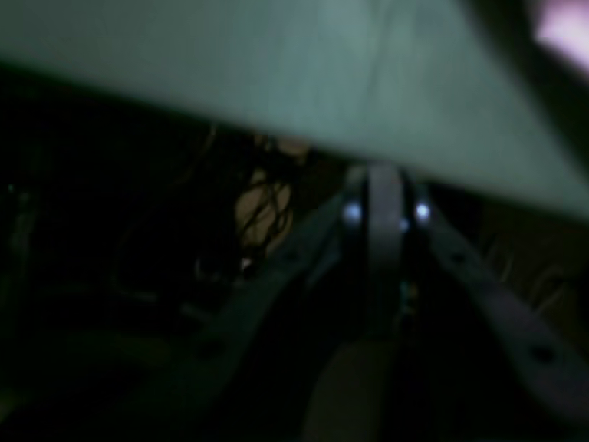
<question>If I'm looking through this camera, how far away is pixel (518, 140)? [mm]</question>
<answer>166 mm</answer>
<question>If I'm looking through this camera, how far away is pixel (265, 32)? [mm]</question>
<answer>175 mm</answer>
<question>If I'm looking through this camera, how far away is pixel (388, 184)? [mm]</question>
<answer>106 mm</answer>
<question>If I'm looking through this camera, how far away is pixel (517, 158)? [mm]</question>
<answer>166 mm</answer>
